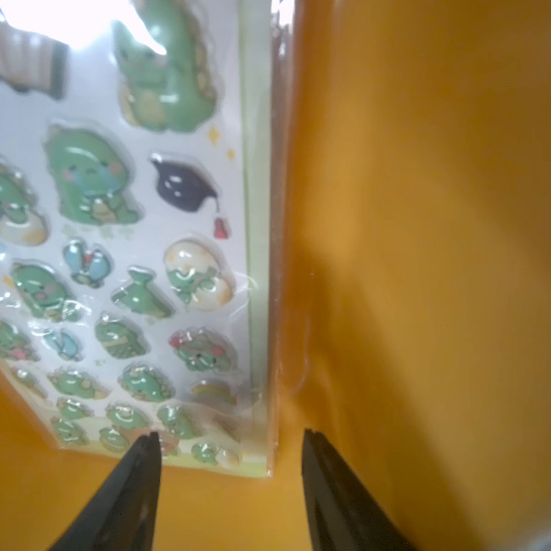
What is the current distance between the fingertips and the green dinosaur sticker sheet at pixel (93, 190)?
8.0 centimetres

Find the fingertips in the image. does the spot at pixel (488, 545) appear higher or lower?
lower

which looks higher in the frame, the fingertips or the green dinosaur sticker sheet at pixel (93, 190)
the green dinosaur sticker sheet at pixel (93, 190)

